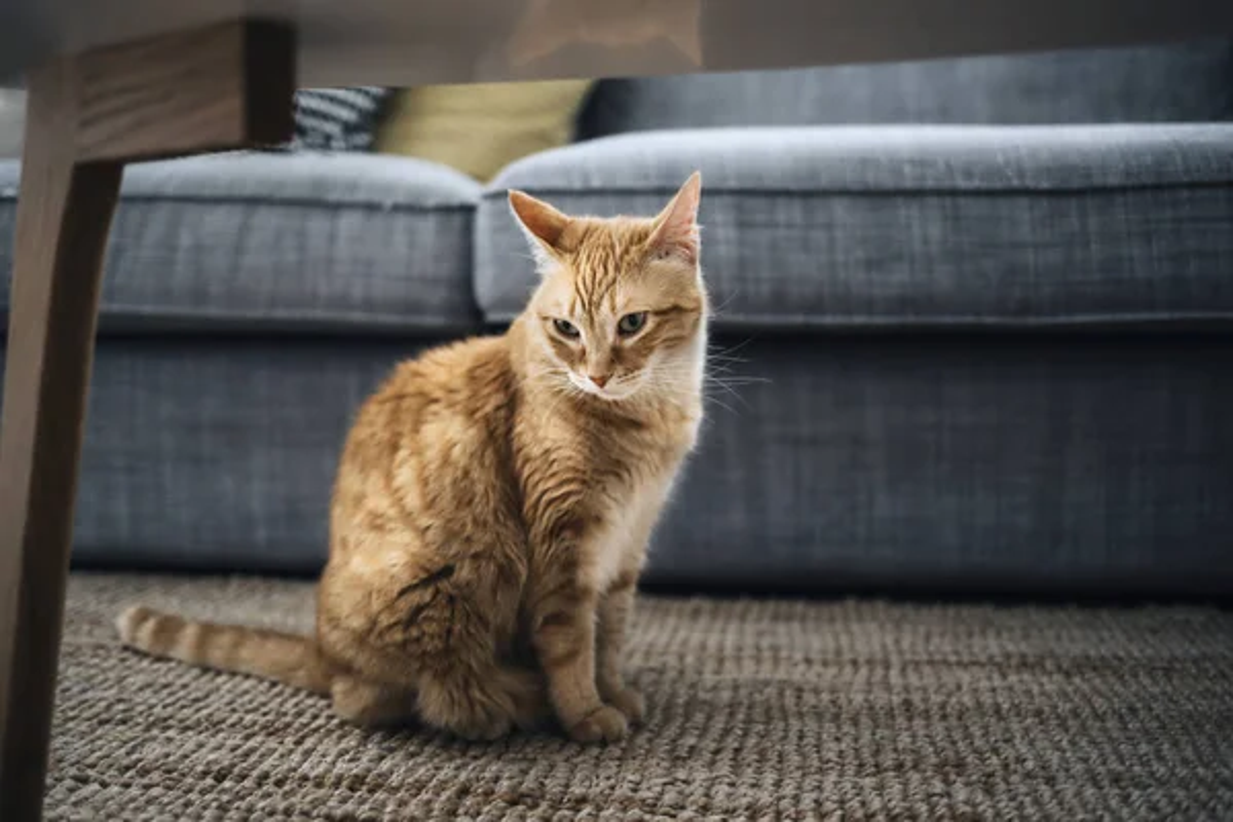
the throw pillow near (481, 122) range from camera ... 3037 millimetres
